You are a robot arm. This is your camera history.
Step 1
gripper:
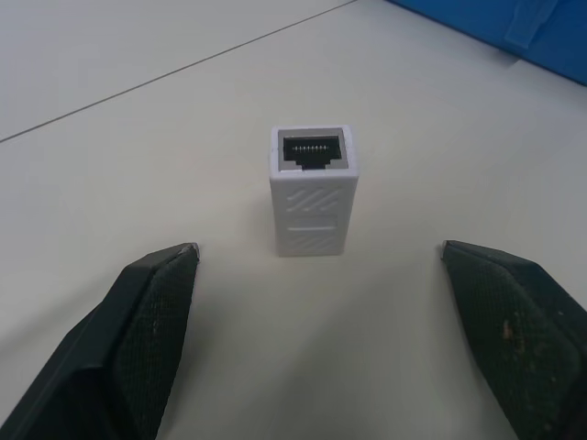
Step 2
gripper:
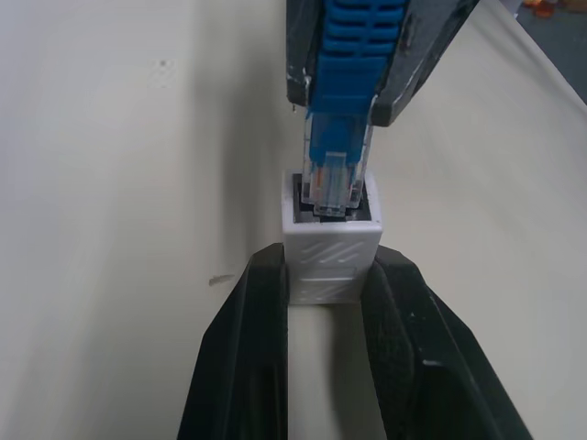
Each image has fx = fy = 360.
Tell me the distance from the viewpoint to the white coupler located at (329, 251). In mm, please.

roughly 79 millimetres

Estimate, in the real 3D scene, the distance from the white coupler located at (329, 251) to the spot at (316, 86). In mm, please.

roughly 35 millimetres

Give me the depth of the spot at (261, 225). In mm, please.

roughly 118 millimetres

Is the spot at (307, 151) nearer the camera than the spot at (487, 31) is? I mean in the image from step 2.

yes

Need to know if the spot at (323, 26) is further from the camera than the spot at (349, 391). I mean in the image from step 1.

yes

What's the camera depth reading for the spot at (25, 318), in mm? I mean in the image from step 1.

roughly 100 millimetres

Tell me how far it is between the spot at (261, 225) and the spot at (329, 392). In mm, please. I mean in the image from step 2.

roughly 54 millimetres

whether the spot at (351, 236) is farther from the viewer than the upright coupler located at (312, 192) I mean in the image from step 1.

yes

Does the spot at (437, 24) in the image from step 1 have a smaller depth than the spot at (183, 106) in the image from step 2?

no

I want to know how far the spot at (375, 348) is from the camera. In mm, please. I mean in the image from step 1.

roughly 94 millimetres

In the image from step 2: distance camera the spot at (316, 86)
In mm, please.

roughly 60 millimetres

